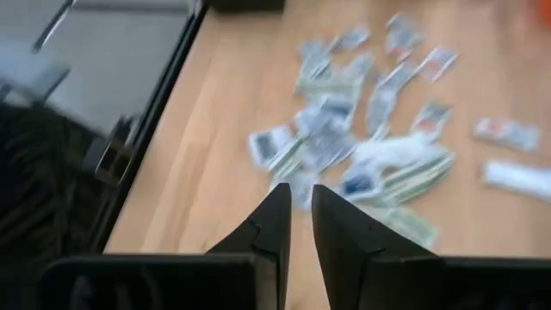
**How far is the white packet seen at [515, 134] displaced sideways from the gripper fingers (cm)?**
Right by 27.9cm

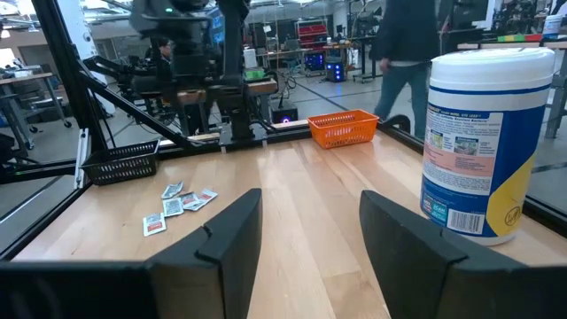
**How far is the small packet seen at [154, 221] displaced sideways from the gripper fingers (cm)?**
Left by 21.7cm

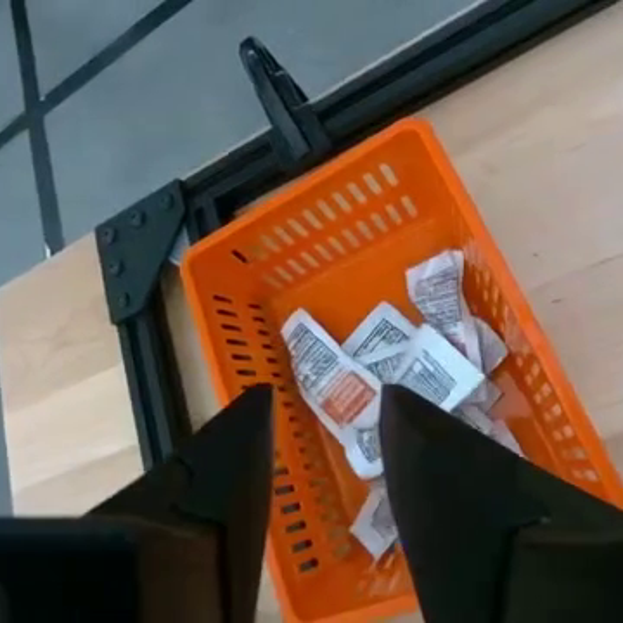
**How far is the orange basket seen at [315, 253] displaced sideways from the gripper fingers (cm)?**
Right by 1.4cm

